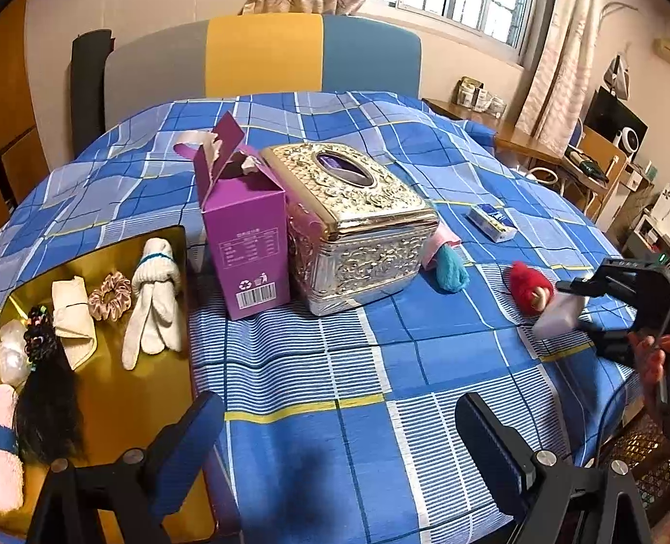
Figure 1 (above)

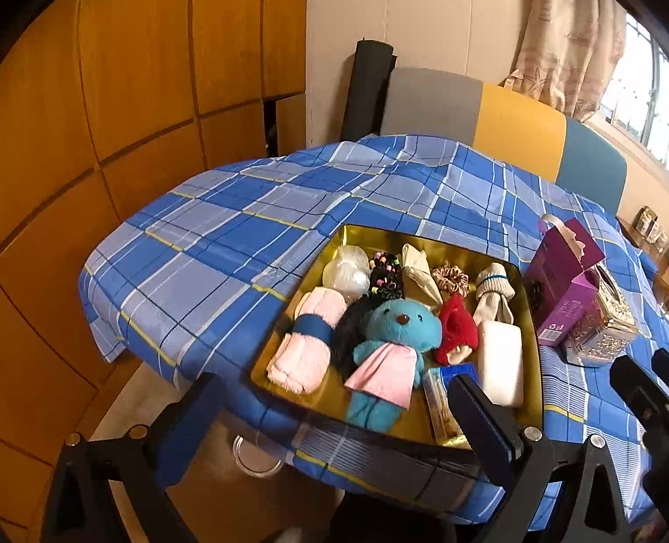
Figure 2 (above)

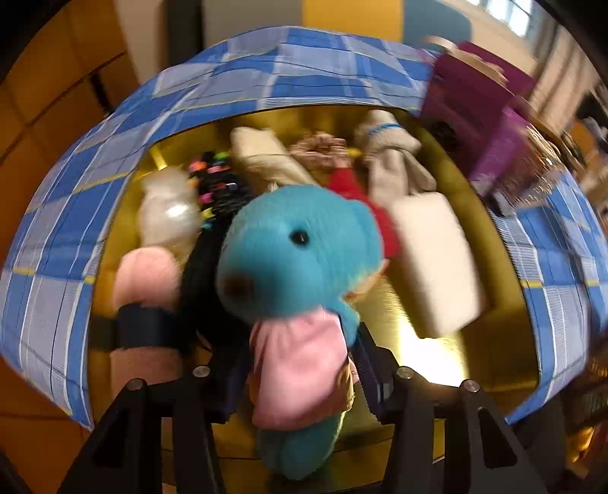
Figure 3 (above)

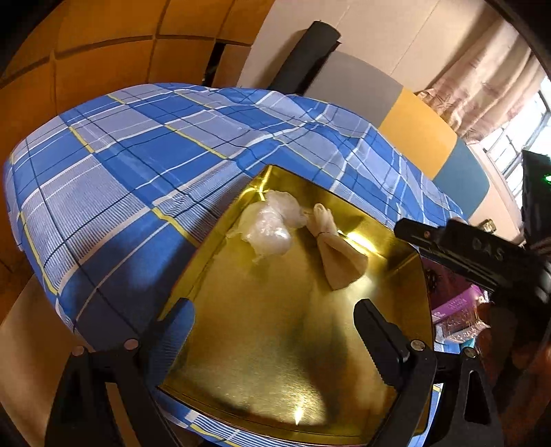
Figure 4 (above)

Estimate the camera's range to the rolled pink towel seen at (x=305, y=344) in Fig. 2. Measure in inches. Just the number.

9.8

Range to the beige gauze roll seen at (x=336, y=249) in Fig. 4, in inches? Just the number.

9.4

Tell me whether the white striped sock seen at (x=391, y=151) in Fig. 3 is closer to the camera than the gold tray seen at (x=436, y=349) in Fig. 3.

no

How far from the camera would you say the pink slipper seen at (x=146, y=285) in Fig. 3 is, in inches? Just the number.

5.1

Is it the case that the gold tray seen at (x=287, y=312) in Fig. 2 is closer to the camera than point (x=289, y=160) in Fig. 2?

yes

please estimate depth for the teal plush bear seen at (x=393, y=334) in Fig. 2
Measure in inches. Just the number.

9.5

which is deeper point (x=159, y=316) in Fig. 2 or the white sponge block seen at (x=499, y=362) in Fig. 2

point (x=159, y=316) in Fig. 2

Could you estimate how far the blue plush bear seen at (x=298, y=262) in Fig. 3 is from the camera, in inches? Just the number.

3.5

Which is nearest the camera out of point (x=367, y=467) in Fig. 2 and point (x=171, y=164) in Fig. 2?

point (x=367, y=467) in Fig. 2

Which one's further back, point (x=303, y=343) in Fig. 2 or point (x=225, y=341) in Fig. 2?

point (x=225, y=341) in Fig. 2

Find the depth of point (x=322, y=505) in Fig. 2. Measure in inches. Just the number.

18.9

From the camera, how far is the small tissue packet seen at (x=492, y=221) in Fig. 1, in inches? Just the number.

16.4

